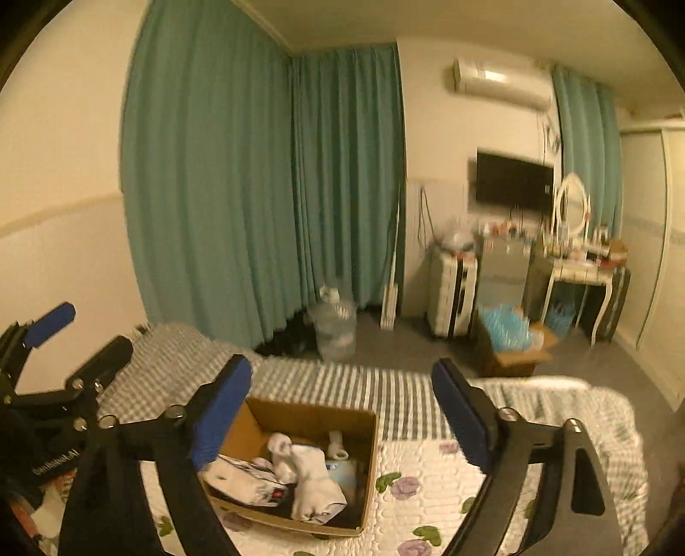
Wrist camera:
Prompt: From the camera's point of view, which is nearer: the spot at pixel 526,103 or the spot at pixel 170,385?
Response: the spot at pixel 170,385

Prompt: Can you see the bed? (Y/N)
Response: Y

